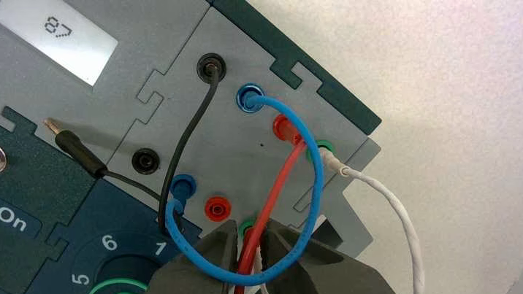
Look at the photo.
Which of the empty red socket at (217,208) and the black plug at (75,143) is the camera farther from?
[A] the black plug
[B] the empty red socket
B
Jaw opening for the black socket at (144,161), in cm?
1.4 cm.
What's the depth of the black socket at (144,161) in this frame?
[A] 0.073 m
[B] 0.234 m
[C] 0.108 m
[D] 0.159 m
D
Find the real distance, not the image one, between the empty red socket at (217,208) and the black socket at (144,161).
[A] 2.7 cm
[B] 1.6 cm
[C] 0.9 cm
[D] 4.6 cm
D
